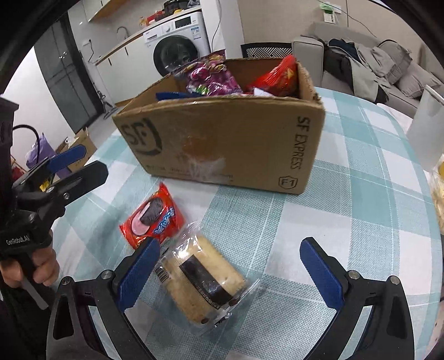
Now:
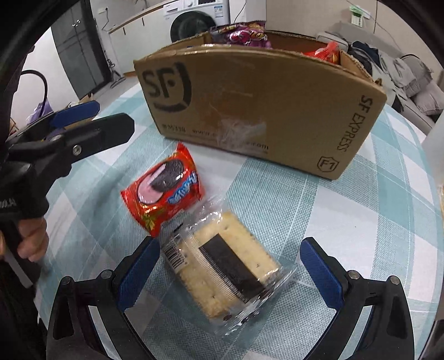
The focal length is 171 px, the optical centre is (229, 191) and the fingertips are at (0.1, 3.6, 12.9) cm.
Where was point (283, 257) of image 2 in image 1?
[252, 269]
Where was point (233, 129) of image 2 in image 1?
[200, 165]
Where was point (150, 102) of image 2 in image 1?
[133, 148]
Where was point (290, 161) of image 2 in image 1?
[255, 184]
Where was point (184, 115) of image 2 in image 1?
[161, 157]
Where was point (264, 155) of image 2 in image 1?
[231, 183]
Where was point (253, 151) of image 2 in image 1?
[221, 181]
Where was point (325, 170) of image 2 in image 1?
[288, 187]
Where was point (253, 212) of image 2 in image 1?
[225, 234]
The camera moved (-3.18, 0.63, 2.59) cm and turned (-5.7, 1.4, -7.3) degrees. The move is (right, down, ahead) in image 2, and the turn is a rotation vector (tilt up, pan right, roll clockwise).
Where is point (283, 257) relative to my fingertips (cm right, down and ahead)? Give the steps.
Match in image 1: (252, 269)
Lens distortion: small
Corrected for the turn = (252, 269) rotated by (5.7, -1.4, 7.3) degrees = (238, 251)
Shift in x = 238 - 283 = -45 px
Pixels from centre = 238 - 229 = 9 px
Depth = (focal length × move right - pixels from centre × move ahead) / shift = (171 × (-3.18) - 9 × 2.59) / (-45) = (-543.78 - 23.31) / (-45) = -567.09 / (-45) = 12.6 cm
Right of the camera ≈ 4.3 cm
Down from the camera ≈ 5.3 cm
Offset = (right, down, depth) - fingertips = (4.3, 5.3, 12.6) - (0.1, 3.6, 12.9) = (4.2, 1.7, -0.3) cm
Between the fingers? maybe
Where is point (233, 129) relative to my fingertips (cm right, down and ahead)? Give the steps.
Match in image 1: (200, 165)
Lens distortion: small
Corrected for the turn = (200, 165) rotated by (5.7, -1.4, 7.3) degrees = (200, 143)
Shift in x = 200 - 233 = -33 px
Pixels from centre = 200 - 229 = -29 px
Depth = (focal length × move right - pixels from centre × move ahead) / shift = (171 × (-3.18) - (-29) × 2.59) / (-33) = (-543.78 - (-75.11)) / (-33) = -468.67 / (-33) = 14.2 cm
Right of the camera ≈ 0.3 cm
Down from the camera ≈ -5.4 cm
Offset = (right, down, depth) - fingertips = (0.3, -5.4, 14.2) - (0.1, 3.6, 12.9) = (0.2, -9.0, 1.3) cm
Between the fingers? no
